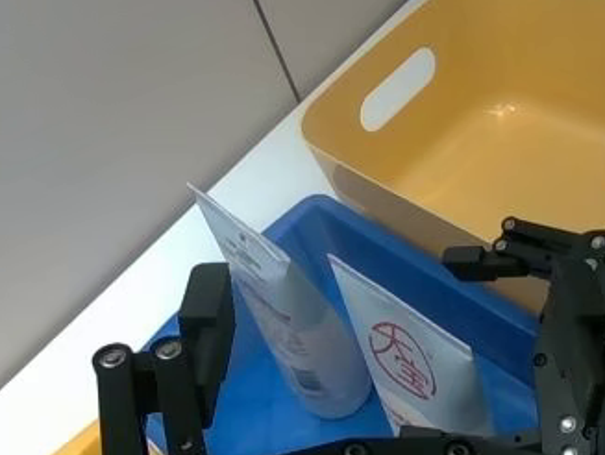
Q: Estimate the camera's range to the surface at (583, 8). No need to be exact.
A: 0.46 metres, roughly.
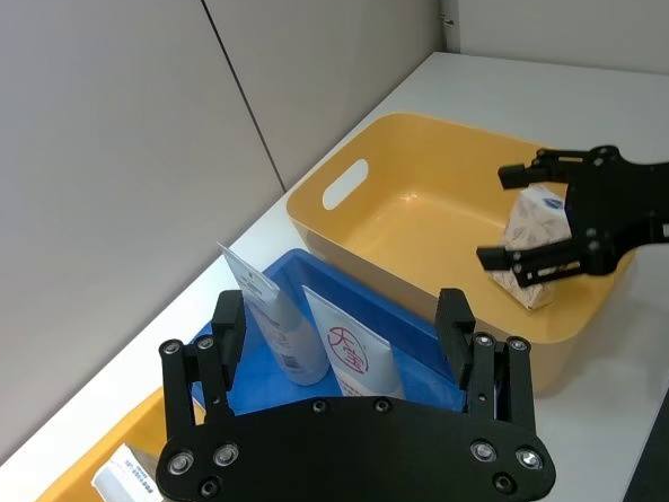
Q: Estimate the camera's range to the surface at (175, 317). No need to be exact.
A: 0.54 metres, roughly.
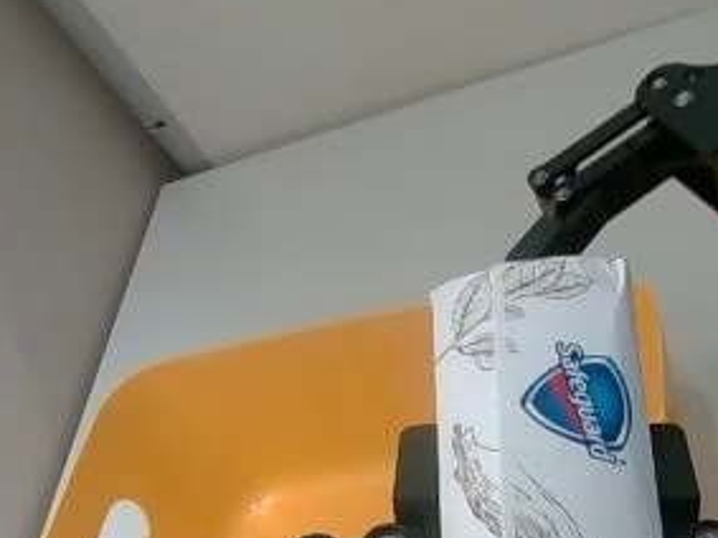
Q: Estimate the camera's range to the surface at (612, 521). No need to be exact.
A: 0.14 metres, roughly.
